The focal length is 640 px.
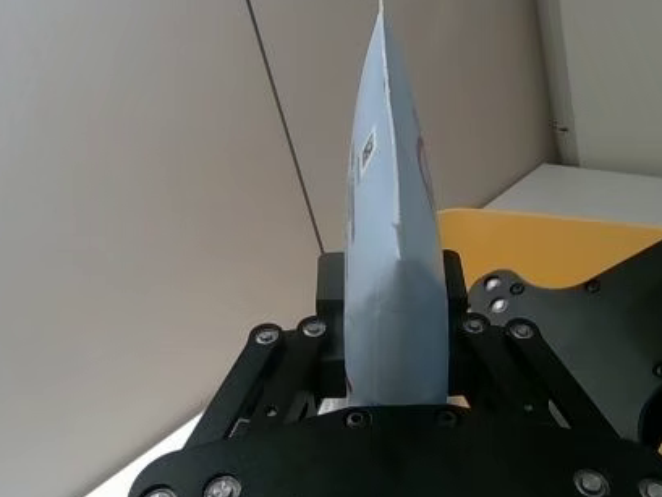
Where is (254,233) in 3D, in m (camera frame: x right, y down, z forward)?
(-0.079, -0.016, 0.672)

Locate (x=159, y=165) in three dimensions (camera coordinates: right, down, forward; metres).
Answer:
(-0.154, -0.075, 0.577)

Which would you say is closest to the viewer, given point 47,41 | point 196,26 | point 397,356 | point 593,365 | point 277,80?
point 397,356

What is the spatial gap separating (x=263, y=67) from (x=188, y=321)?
0.861 feet

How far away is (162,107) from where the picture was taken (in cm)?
56.9

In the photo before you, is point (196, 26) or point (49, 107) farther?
point (196, 26)

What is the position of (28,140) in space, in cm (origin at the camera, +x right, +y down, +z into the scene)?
(-23.0, -8.3, 49.1)

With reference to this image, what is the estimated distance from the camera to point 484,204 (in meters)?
0.94

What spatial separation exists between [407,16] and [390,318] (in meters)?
0.70

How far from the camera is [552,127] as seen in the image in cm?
103.8

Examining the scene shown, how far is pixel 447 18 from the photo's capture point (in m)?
0.80

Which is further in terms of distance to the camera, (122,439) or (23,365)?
(122,439)

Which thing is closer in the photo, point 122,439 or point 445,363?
point 445,363

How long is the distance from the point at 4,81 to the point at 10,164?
6.1 centimetres

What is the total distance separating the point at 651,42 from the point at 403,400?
33.64 inches

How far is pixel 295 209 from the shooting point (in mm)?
709

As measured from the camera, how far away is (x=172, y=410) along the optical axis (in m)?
0.63

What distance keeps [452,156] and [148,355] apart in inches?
19.05

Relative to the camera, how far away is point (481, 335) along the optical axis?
0.15 meters

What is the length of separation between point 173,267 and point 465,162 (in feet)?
1.52

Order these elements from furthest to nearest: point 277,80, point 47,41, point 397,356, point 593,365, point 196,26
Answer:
point 277,80
point 196,26
point 47,41
point 593,365
point 397,356

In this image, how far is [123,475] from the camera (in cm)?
59.4

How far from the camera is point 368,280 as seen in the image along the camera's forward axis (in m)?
0.13
